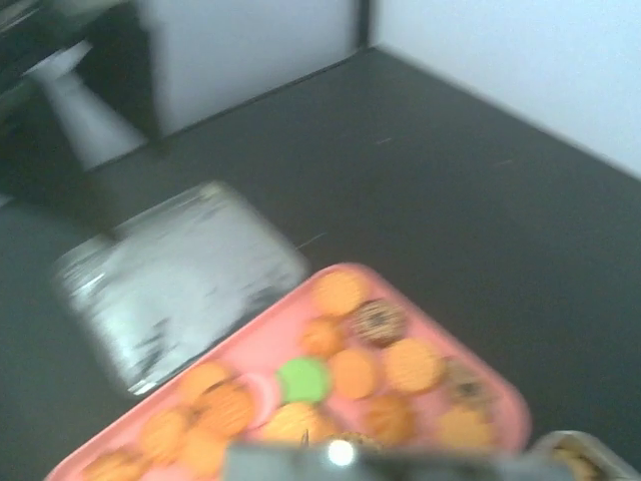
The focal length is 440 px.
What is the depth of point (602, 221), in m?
0.487
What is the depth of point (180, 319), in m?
0.389
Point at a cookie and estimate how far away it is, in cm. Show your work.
Location: (302, 380)
Edge pixels: (278, 380), (330, 380)
Size in pixels = 330 − 278 = 52 px
Actual size ≈ 4.1 cm
Distance from the camera = focal length × actual size / size in pixels = 440 × 4.1 / 52 = 34.7 cm
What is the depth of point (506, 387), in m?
0.348
